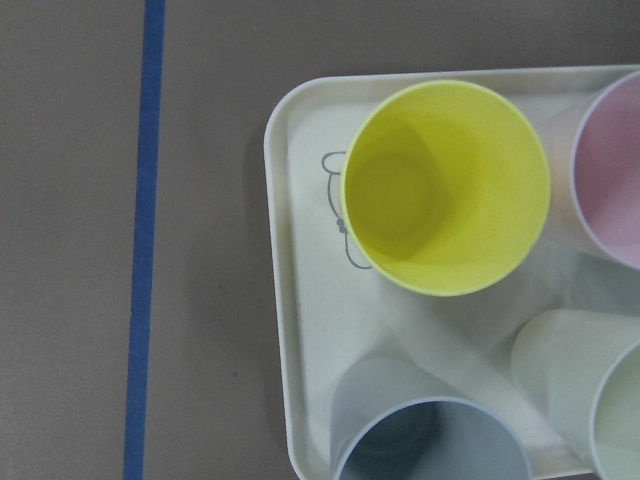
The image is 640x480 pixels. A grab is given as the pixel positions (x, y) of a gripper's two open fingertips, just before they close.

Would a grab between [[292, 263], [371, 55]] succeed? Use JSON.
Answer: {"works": false, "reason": "slips"}

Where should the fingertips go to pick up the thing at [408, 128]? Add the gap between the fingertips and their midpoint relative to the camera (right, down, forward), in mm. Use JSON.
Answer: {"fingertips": [[406, 84], [437, 299]], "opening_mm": 90, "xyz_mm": [42, -20, 193]}

